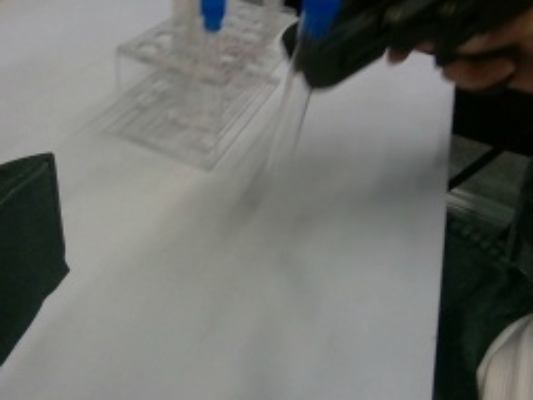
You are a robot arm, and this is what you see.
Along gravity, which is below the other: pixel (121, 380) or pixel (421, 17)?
Pixel (121, 380).

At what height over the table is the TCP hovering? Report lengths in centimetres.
Approx. 13.6 centimetres.

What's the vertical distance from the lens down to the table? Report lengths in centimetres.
Approx. 20.9 centimetres.

